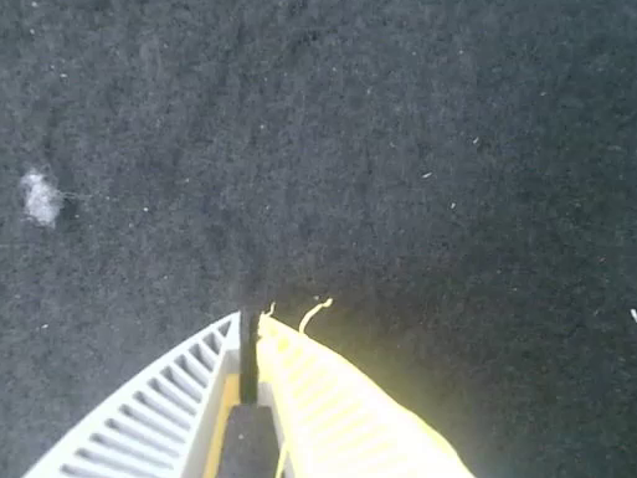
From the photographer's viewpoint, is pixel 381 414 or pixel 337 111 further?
pixel 337 111

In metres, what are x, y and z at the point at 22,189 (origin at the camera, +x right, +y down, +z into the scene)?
(-0.084, -0.014, 0.159)

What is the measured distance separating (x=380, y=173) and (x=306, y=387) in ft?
0.227

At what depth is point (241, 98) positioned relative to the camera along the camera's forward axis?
0.524 feet

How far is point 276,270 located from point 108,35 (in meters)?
0.084

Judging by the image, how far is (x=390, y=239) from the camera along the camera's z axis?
0.508ft

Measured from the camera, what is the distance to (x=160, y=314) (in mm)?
155

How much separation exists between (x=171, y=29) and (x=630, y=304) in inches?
5.74

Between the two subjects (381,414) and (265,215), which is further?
(265,215)

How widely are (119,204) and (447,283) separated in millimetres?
94

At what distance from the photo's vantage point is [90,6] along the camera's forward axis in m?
0.163

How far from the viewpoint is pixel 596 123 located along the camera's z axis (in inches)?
6.28

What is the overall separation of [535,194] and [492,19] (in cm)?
5.1

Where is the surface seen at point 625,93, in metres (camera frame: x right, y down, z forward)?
(0.087, -0.041, 0.164)

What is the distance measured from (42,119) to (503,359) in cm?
14.5

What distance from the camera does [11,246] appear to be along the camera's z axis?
15.8cm

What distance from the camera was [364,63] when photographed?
0.160m

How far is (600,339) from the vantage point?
14.9 centimetres

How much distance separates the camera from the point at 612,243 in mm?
153

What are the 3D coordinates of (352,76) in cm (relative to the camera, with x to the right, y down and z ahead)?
(0.9, -4.6, 16.0)
